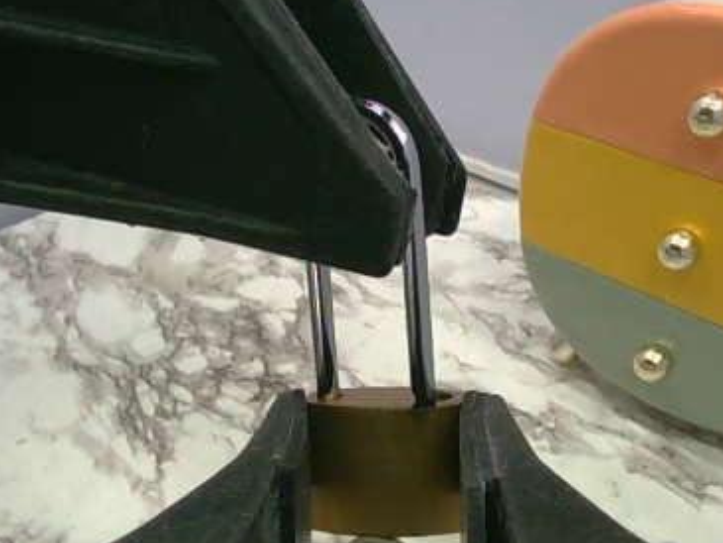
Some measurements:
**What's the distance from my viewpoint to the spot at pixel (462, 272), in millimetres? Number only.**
636

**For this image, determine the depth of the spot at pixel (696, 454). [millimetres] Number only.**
454

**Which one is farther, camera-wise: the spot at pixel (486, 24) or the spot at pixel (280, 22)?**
spot at pixel (486, 24)

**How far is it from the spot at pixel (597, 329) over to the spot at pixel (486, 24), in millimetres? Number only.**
377

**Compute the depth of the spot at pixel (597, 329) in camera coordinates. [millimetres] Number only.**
473

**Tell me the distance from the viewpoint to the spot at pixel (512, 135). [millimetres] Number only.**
770

